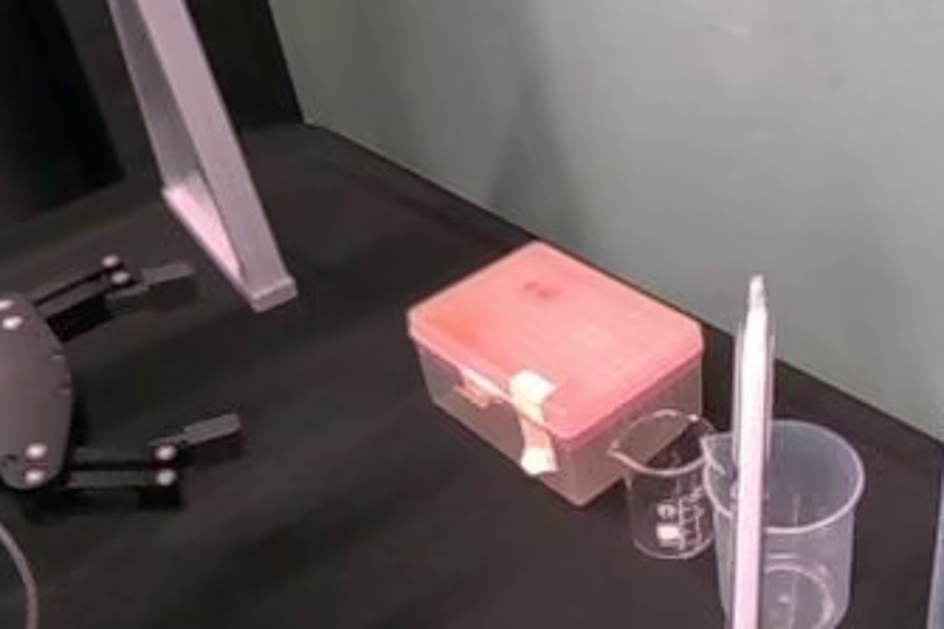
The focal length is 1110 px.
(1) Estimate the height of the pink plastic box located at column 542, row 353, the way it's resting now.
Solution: Approximately 55mm.
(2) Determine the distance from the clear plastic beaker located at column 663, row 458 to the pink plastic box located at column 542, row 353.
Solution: Approximately 74mm.
